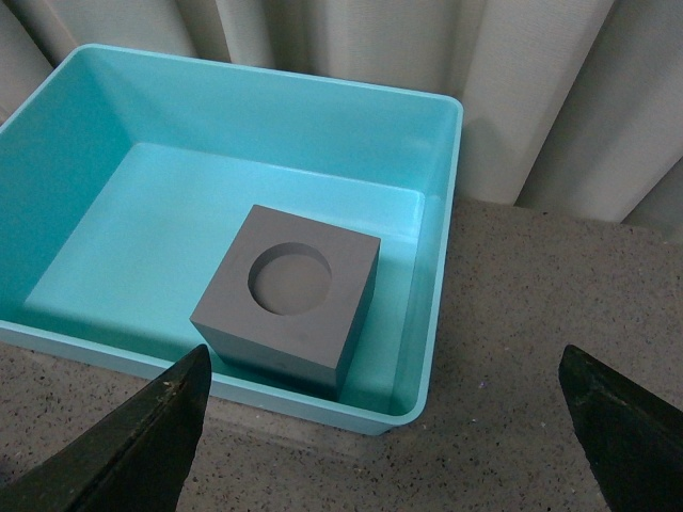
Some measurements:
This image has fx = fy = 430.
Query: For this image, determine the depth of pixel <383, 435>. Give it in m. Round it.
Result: approx. 0.29 m
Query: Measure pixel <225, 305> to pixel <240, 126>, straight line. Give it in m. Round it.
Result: approx. 0.20 m
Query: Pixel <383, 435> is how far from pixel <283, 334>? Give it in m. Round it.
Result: approx. 0.11 m
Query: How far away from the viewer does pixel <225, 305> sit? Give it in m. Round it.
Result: approx. 0.25 m
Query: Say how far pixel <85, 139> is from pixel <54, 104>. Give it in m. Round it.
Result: approx. 0.04 m
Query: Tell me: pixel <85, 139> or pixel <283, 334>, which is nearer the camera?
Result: pixel <283, 334>
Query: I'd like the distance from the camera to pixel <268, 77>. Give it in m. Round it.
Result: approx. 0.33 m
